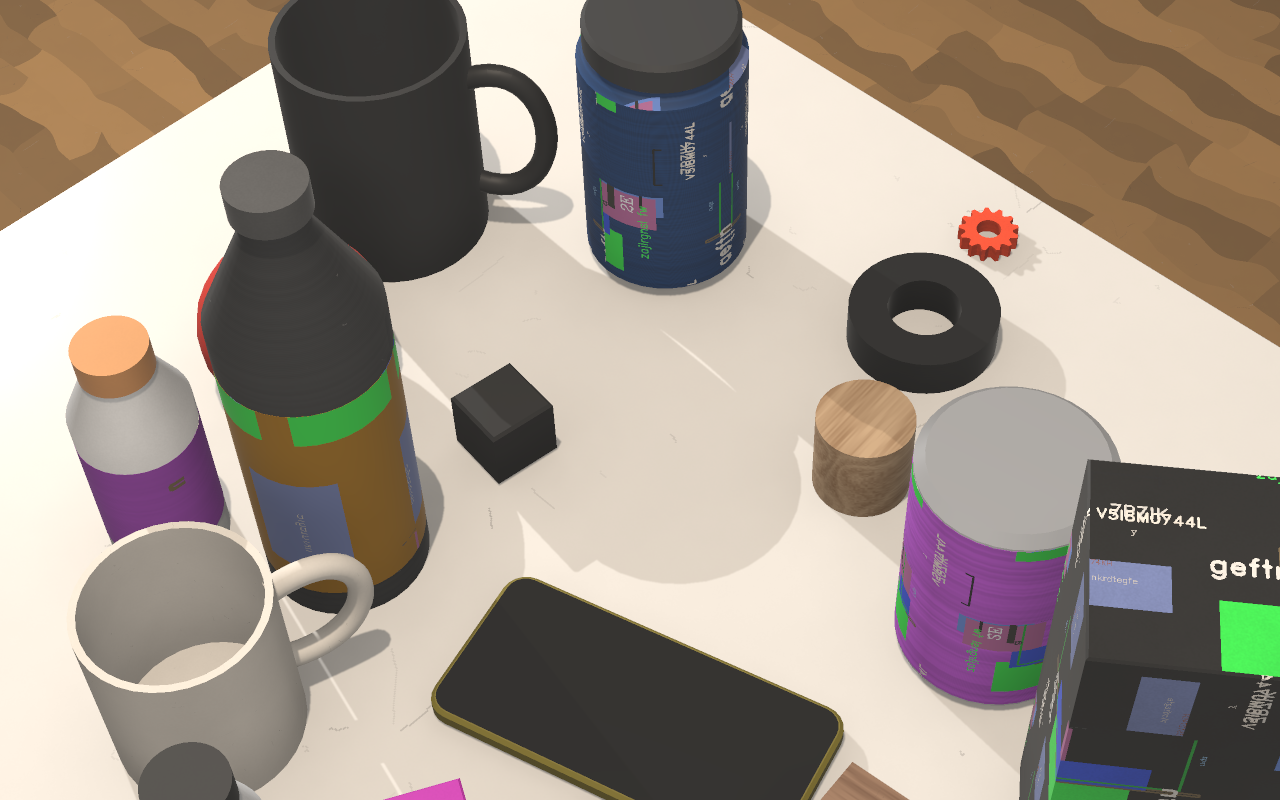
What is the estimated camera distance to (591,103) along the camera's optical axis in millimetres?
880

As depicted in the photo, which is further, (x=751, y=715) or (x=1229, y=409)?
(x=1229, y=409)

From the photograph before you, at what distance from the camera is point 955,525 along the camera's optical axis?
2.404 ft

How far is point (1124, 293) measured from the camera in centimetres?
94.3

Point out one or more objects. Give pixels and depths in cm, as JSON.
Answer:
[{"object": "can", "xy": [991, 538], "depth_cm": 72.8}, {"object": "cube", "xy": [504, 423], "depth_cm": 86.6}]

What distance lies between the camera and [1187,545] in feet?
2.052

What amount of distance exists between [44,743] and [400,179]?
27.9cm

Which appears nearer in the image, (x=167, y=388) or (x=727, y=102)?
(x=167, y=388)

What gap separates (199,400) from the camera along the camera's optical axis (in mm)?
918

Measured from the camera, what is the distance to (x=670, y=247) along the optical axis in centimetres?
92.4

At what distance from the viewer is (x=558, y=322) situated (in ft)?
3.089

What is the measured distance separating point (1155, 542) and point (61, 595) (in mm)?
452

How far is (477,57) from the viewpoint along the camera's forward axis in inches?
41.61

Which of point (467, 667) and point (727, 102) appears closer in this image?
point (467, 667)

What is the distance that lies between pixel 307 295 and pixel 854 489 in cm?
25.2

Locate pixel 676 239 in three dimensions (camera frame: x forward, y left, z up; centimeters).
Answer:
(92.1, -1.6, 7.0)

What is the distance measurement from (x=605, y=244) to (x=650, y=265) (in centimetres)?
2.3

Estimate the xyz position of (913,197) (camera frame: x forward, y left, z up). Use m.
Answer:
(0.985, -0.128, 0.095)
